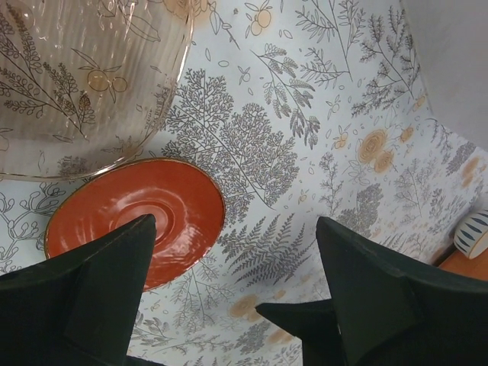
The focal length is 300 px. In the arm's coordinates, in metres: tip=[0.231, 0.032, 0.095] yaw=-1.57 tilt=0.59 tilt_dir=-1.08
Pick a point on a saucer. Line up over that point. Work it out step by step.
Saucer: at (168, 188)
Spot straight below the gripper: (186, 165)
Offset right in the image: about -0.013 m
Offset up in the image: about -0.016 m
Image right, in the arm's axes = (cos(yaw), sin(yaw)) = (cos(-1.57), sin(-1.57)) = (0.001, -1.000)
Image up, in the arm's axes = (-sin(yaw), cos(yaw)) = (1.000, 0.001)
Move = offset right * image right + offset up * image up = -0.013 * (0.001, -1.000) + (-0.016) * (1.000, 0.001) = (-0.016, 0.013) m
Target = tip + move = (0.231, 0.032) + (-0.016, 0.013) = (0.215, 0.045) m
Distance to move = sqrt((-0.016)^2 + 0.013^2) = 0.021 m
Lined up before the move (within 0.02 m)? 0.021 >= 0.02, so no
